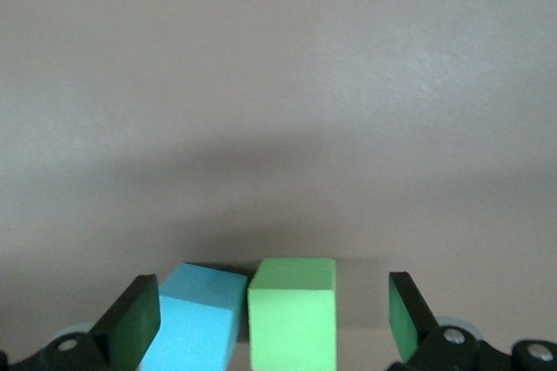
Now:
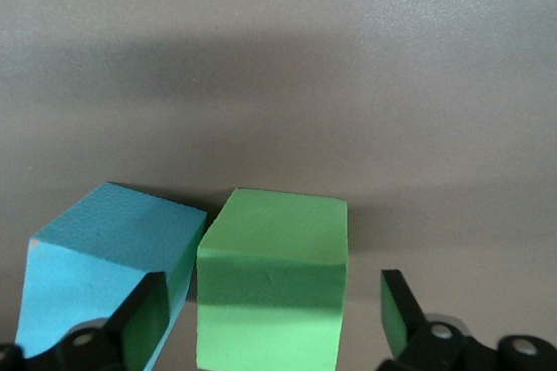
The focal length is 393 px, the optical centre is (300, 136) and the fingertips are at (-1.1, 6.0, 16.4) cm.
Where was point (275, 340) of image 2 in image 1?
[297, 344]
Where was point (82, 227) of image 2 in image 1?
[178, 287]
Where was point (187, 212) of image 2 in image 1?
[235, 277]
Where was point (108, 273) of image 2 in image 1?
[198, 311]
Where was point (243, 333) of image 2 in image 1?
[277, 341]
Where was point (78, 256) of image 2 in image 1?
[180, 302]
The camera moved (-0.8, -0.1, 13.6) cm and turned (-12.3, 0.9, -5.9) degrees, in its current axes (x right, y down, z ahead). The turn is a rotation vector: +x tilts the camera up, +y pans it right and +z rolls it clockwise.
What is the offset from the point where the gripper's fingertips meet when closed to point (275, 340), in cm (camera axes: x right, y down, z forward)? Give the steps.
Match in image 1: (297, 344)
Lens distortion: small
Without the rotation = (297, 344) rotated by (12.3, -0.9, 5.9) degrees = (276, 244)
Parallax in y = 244 - 340 = -96 px
Pixels from centre = 244 - 136 = 108 px
Depth = (focal length * move down - pixels from centre * move ahead) / parallax = (393 * (-0.1) - 108 * 13.6) / (-96) = (-39.3 - 1468.8) / (-96) = -1508.1 / (-96) = 15.7 cm
Right of the camera = (x - centre x) * depth / focal length = (275 - 300) * 15.7 / 393 = -1.0 cm
Down from the camera = (y - centre y) * depth / focal length = (340 - 136) * 15.7 / 393 = 8.1 cm
Offset = (right, down, depth) - fingertips = (-1.0, 8.1, 15.7) - (-1.1, 6.0, 16.4) = (0.1, 2.1, -0.7) cm
Between the fingers? no
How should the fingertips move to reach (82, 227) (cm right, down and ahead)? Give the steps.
Match in image 1: (178, 287)
Lens distortion: small
Without the rotation = (178, 287) rotated by (12.3, -0.9, 5.9) degrees = (168, 184)
Parallax in x = 168 - 82 = 86 px
Pixels from centre = 168 - 300 = -132 px
Depth = (focal length * move right - pixels from centre * move ahead) / parallax = (393 * (-0.8) - (-132) * 13.6) / 86 = (-314.4 - (-1795.2)) / 86 = 1480.8 / 86 = 17.2 cm
Right of the camera = (x - centre x) * depth / focal length = (82 - 300) * 17.2 / 393 = -9.5 cm
Down from the camera = (y - centre y) * depth / focal length = (227 - 136) * 17.2 / 393 = 4.0 cm
Offset = (right, down, depth) - fingertips = (-9.5, 4.0, 17.2) - (-1.1, 6.0, 16.4) = (-8.4, -2.0, 0.8) cm
Between the fingers? no
